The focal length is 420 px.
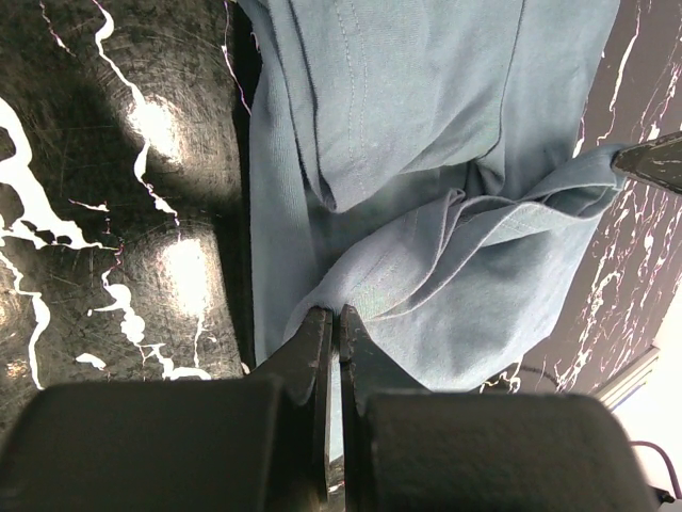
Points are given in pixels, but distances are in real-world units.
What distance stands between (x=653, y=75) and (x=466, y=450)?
0.397 metres

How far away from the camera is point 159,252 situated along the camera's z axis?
16.0 cm

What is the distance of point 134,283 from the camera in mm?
159

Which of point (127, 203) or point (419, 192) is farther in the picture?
point (419, 192)

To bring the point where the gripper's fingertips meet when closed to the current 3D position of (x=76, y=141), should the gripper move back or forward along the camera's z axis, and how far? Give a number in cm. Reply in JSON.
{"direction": "back", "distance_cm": 1.9}

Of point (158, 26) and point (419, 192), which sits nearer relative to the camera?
point (158, 26)

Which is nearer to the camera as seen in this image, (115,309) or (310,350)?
(310,350)

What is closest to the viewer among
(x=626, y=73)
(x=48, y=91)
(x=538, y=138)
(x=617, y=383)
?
(x=48, y=91)

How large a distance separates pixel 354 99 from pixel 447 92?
0.176ft

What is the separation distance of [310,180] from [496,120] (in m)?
0.109

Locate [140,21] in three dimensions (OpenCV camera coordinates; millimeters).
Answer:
(-63, -74, 127)

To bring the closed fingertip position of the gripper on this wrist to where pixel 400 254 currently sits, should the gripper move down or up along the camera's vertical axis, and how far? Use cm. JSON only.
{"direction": "up", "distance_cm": 2.2}

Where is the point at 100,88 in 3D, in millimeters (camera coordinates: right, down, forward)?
(-76, -54, 129)

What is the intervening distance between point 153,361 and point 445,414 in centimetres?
17.3

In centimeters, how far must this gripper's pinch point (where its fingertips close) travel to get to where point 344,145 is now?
6.6

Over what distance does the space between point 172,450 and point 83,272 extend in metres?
0.141

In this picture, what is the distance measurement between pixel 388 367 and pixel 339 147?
100 mm

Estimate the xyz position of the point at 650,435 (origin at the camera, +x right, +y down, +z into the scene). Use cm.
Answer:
(57.2, 32.6, 76.3)

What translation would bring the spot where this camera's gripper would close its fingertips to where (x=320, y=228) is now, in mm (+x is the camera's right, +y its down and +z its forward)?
(-8, -34, 42)

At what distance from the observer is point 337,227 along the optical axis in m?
0.196

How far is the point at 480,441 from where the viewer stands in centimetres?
3.2

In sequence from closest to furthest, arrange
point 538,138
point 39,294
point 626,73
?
point 39,294, point 538,138, point 626,73

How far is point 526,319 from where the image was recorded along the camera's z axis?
238 mm

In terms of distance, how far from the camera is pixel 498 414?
0.109 ft

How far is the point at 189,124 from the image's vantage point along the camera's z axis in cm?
14.7

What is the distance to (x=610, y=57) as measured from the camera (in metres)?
0.273

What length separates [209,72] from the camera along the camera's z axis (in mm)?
144
